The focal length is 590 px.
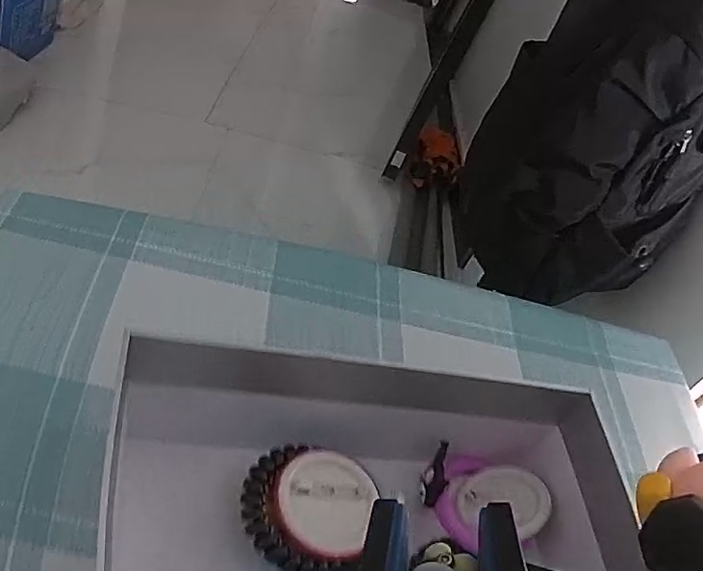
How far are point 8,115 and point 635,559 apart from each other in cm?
116.0

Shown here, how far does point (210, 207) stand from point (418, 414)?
2.762 feet

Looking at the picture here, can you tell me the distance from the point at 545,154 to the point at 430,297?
265mm

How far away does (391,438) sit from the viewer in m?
0.23

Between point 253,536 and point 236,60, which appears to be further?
point 236,60

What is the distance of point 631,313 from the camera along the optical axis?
579 millimetres

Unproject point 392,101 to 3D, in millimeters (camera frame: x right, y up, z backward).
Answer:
(98, 492, -1528)

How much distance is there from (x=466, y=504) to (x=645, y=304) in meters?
0.43

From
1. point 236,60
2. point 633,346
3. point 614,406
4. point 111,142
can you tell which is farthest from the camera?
point 236,60

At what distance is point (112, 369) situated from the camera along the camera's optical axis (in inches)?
9.27

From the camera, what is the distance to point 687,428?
1.079 ft

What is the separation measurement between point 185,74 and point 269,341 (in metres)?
1.20

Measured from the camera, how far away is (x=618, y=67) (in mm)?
441

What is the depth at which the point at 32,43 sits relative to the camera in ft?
3.66

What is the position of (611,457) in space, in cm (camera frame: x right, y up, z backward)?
(10.0, -6.5, -20.7)

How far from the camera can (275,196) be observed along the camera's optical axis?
1074 mm

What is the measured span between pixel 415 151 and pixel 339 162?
0.16 metres

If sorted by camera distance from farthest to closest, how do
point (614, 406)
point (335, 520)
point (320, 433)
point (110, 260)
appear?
1. point (614, 406)
2. point (110, 260)
3. point (320, 433)
4. point (335, 520)

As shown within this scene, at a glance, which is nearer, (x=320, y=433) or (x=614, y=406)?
(x=320, y=433)

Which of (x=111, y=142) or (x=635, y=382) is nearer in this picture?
(x=635, y=382)

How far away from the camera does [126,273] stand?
0.904 ft

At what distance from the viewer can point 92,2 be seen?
54.56 inches

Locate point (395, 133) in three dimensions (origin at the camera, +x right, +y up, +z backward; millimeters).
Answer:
(98, 368, -1393)
